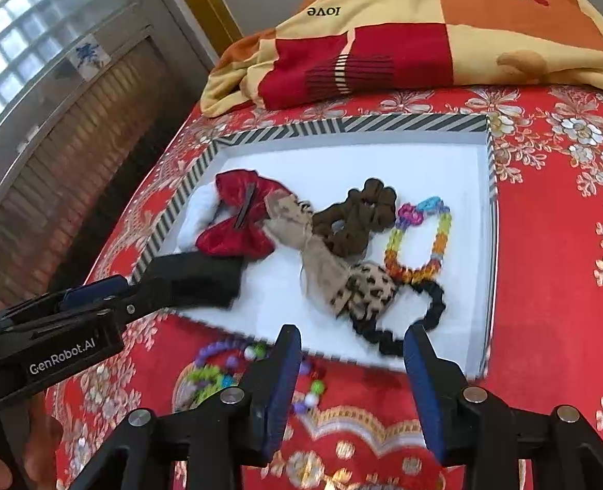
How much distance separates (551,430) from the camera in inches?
2.01

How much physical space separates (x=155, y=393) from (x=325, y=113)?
1.241 ft

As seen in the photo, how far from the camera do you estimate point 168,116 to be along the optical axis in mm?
676

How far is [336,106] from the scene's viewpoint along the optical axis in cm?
39.1

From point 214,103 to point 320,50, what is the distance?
217mm

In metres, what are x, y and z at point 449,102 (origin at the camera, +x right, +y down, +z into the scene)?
(0.167, -0.170, 0.316)

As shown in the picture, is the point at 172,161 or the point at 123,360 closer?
the point at 123,360

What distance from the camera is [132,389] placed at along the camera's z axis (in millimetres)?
276

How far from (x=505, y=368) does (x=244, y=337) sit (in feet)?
0.604

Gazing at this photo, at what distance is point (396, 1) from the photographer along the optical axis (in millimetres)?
348

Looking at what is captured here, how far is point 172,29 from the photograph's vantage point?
615mm

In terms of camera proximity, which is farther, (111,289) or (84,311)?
(111,289)

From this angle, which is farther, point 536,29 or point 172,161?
point 172,161

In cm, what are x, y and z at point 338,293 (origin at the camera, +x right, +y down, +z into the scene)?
(2.4, 3.1, 20.2)

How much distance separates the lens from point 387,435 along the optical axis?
170 mm

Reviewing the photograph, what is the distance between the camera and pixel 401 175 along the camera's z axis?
0.279 metres

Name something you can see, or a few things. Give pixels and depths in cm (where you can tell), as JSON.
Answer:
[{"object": "black scrunchie", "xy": [396, 321], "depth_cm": 20.7}, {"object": "brown scrunchie", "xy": [360, 218], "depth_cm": 24.4}, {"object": "rainbow bead bracelet", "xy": [419, 239]}]

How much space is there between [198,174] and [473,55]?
1.188 ft
